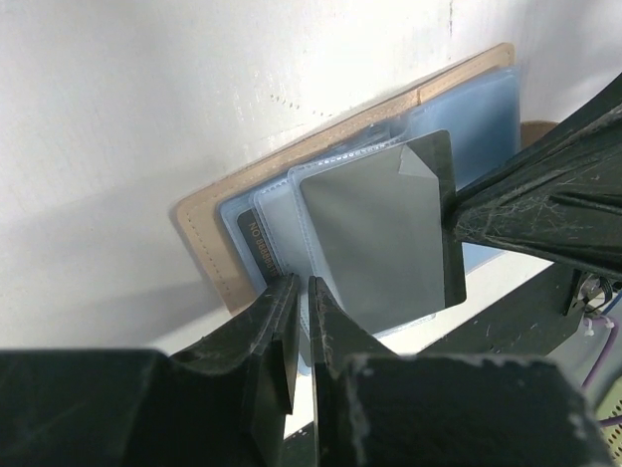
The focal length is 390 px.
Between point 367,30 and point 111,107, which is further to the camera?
point 367,30

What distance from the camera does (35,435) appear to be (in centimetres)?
2.9

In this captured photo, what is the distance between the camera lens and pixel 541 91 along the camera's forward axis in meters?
0.195

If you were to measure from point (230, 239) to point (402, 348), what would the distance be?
0.149m

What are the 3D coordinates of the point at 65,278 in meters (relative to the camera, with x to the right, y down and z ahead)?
(-0.075, 0.014, 0.117)

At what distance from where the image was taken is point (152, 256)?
12.9 cm

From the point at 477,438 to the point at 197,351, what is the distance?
0.058 meters

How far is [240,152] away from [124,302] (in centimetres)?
6.3

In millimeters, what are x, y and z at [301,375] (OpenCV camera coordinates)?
(-5, 73, 198)

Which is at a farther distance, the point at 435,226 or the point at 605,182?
the point at 435,226

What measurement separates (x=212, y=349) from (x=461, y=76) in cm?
14.9

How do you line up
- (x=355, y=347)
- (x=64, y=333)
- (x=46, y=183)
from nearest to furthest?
(x=355, y=347), (x=46, y=183), (x=64, y=333)

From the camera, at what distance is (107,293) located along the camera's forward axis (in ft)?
0.415

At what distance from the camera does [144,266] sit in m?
0.129

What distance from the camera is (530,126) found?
0.614 feet

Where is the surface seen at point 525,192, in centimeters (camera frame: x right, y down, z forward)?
(7.4, -1.4, 13.3)

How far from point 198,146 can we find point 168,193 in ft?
0.057

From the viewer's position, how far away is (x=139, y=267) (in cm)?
12.8

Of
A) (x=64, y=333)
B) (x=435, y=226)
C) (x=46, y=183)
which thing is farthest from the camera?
(x=435, y=226)

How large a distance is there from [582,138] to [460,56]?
0.194 feet

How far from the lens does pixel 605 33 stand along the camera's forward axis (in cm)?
20.1

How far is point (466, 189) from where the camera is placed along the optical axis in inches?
5.87

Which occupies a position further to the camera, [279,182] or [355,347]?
[279,182]
